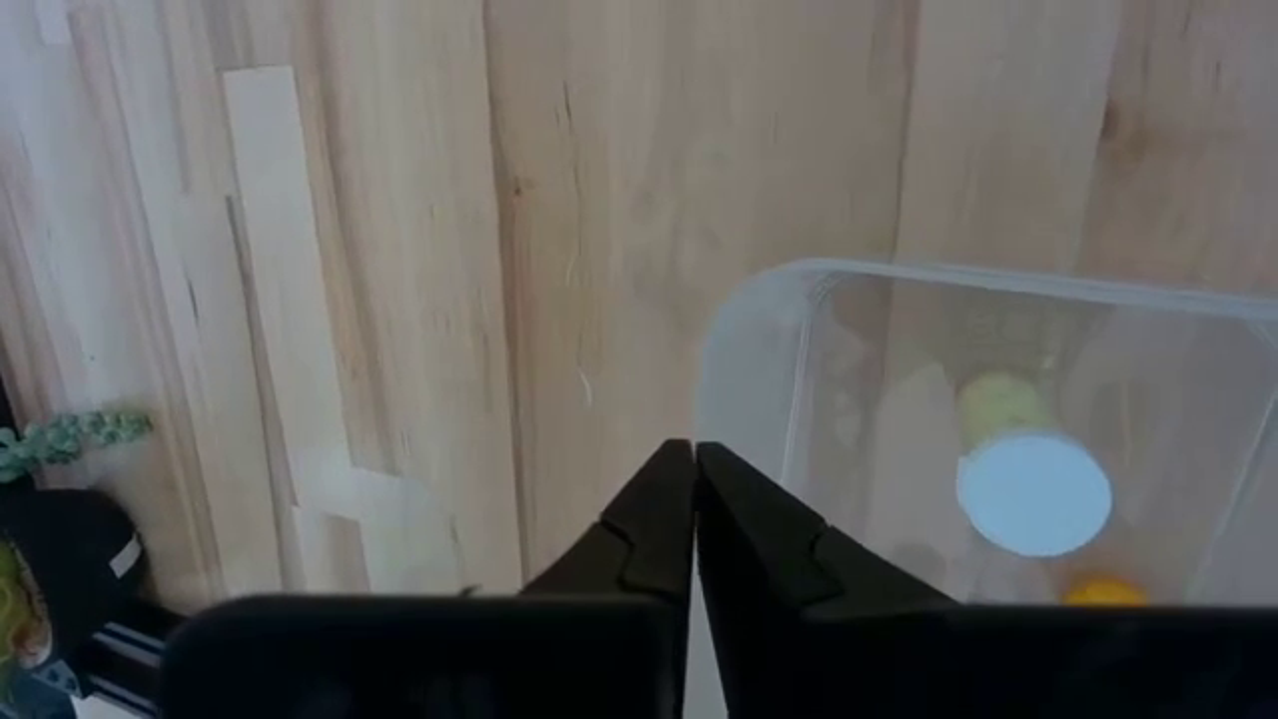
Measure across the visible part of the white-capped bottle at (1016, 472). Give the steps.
Actual size ≈ 2.6 cm
Endpoints: (966, 515), (1063, 434)
Size in pixels = √((1063 − 966)² + (515 − 434)²) = 126 px
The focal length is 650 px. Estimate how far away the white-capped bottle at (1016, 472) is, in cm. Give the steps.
Distance from the camera = focal length × actual size ÷ size in pixels = 650 × 2.6 ÷ 126 = 13.4 cm
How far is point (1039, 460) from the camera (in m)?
0.133
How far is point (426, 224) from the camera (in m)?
0.254
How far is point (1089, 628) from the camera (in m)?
0.035
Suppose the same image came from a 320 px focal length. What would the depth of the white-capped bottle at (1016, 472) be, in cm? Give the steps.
Distance from the camera = focal length × actual size ÷ size in pixels = 320 × 2.6 ÷ 126 = 6.6 cm
